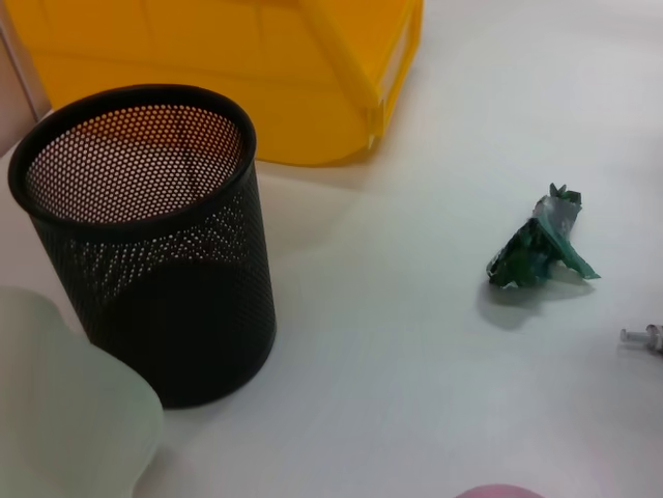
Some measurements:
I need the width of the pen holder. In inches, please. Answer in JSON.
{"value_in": 3.0}
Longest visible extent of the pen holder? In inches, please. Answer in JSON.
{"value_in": 5.1}
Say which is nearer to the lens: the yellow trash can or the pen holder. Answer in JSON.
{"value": "pen holder"}
